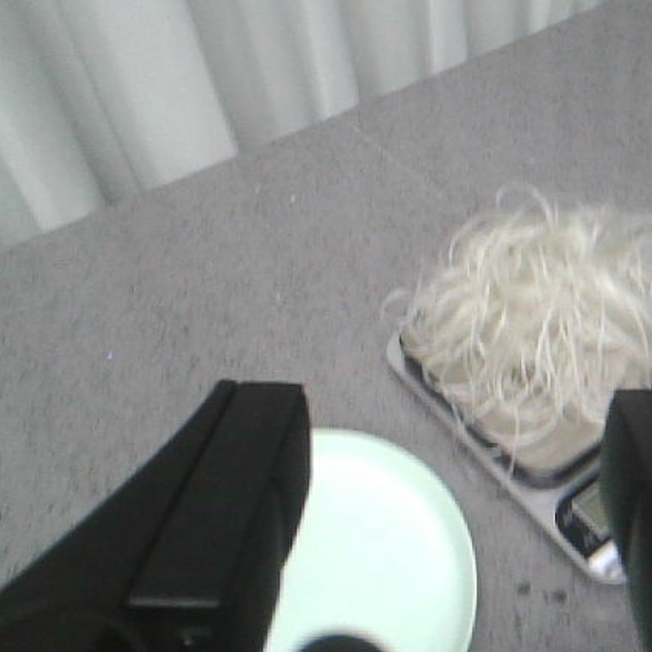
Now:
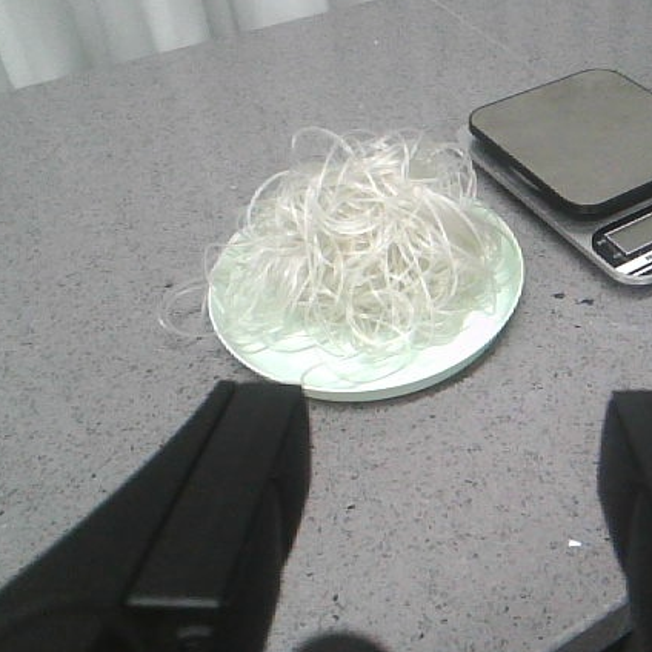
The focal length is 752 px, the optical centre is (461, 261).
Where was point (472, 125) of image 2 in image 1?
[404, 346]
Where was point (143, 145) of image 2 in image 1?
[21, 379]
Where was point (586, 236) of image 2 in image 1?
[549, 506]
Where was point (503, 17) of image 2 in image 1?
[435, 149]
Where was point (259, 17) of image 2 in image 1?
[159, 172]
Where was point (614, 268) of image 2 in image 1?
[585, 558]
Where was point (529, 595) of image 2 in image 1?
out of view
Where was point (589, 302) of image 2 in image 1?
[561, 598]
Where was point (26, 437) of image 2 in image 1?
out of view
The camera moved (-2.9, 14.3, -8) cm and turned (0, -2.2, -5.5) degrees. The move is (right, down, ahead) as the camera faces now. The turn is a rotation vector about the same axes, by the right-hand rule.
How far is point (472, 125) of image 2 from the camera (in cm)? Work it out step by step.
Same point in image 1: (404, 346)
Lens distortion: small
With the camera's turn undone = (404, 346) rotated by (0, 2.2, 5.5) degrees = (425, 341)
Shift in y = 341 - 125 = 216 px
Pixels from centre = 341 - 261 = 80 px
Depth = (focal length * move down - pixels from centre * move ahead) / shift = (752 * 14.3 - 80 * (-8)) / 216 = (10753.6 - (-640)) / 216 = 11393.6 / 216 = 52.7 cm
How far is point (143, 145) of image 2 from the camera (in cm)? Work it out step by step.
Same point in image 1: (21, 379)
Lens distortion: small
With the camera's turn undone = (21, 379) rotated by (0, 2.2, 5.5) degrees = (50, 336)
Shift in y = 336 - 145 = 191 px
Pixels from centre = 336 - 261 = 75 px
Depth = (focal length * move down - pixels from centre * move ahead) / shift = (752 * 14.3 - 75 * (-8)) / 191 = (10753.6 - (-600)) / 191 = 11353.6 / 191 = 59.4 cm
